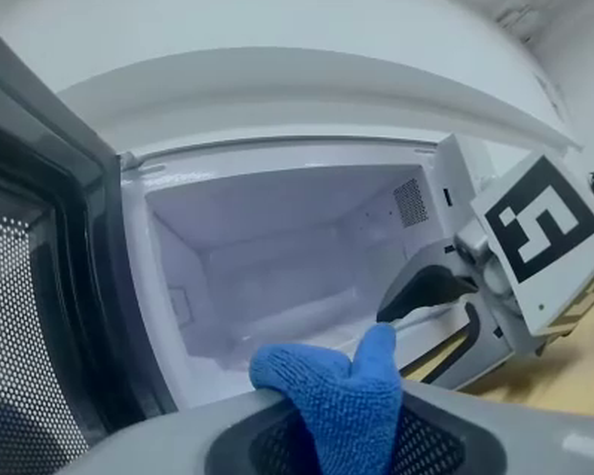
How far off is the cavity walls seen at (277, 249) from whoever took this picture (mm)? approx. 458 mm
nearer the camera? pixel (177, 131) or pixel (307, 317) pixel (307, 317)
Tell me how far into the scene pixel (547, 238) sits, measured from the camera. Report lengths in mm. approx. 68 mm
